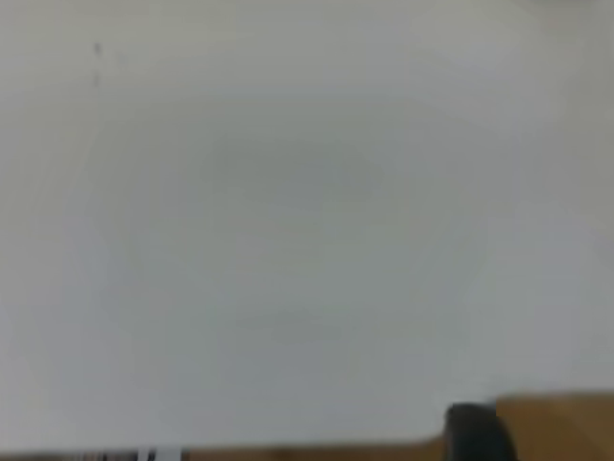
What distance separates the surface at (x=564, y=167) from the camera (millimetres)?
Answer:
approx. 483 millimetres
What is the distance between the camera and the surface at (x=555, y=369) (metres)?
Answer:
approx. 0.449 metres
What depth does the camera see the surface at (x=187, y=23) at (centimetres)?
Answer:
approx. 51.2 centimetres
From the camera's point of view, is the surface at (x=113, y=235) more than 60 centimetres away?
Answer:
nope
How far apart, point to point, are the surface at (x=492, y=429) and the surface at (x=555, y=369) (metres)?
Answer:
approx. 0.356 metres
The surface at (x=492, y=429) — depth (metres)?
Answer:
approx. 0.113 metres
